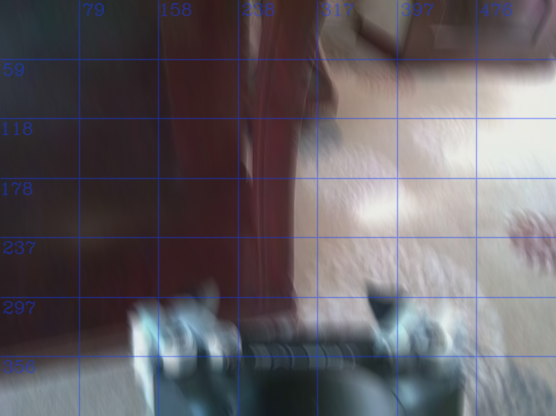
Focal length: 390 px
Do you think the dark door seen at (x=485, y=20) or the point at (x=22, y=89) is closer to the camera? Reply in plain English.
The nearer to the camera, of the dark door seen at (x=485, y=20) and the point at (x=22, y=89), is the point at (x=22, y=89).
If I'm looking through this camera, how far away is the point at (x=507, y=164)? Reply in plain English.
As far as I can tell, the point at (x=507, y=164) is 52.8 inches from the camera.
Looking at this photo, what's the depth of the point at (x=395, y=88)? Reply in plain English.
The estimated depth of the point at (x=395, y=88) from the camera is 69.6 inches.
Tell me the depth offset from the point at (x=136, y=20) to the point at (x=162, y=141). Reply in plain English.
The difference in camera distance, the point at (x=162, y=141) minus the point at (x=136, y=20), is 7.1 inches.
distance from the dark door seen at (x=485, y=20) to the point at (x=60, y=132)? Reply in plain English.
From the dark door seen at (x=485, y=20) to the point at (x=60, y=132) it is 75.8 inches.
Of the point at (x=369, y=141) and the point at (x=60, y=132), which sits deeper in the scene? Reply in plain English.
Looking at the point at (x=369, y=141) and the point at (x=60, y=132), the one further back is the point at (x=369, y=141).
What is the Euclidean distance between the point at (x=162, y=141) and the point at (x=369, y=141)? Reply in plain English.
From the point at (x=162, y=141) to the point at (x=369, y=141) it is 30.5 inches.
